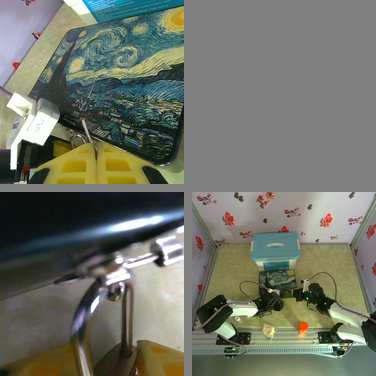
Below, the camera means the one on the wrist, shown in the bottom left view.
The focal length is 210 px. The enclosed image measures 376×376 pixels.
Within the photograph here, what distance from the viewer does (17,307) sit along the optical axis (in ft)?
0.305

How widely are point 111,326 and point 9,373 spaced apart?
2.05 inches

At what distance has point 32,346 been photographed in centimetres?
9.3

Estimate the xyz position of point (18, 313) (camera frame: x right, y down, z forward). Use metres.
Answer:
(-0.031, 0.013, 0.093)

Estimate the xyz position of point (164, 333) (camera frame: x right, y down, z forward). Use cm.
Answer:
(4.0, 2.7, 11.2)

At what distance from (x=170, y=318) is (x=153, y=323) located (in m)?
0.012

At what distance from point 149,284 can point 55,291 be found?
0.051 meters

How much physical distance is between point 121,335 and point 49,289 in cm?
4.1

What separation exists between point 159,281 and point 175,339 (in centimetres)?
3.3

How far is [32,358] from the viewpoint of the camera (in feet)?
0.247

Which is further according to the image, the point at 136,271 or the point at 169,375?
the point at 136,271

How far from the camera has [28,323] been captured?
0.308 feet

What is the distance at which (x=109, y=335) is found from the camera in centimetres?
10.4

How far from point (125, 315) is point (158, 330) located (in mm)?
24

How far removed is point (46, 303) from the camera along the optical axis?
0.097 meters

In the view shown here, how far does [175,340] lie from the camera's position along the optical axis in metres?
0.114

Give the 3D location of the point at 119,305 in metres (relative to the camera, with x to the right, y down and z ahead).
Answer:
(0.014, 0.011, 0.106)

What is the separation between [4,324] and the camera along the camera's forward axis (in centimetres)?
9.1

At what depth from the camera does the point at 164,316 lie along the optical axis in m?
0.113

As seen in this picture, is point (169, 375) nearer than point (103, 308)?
Yes
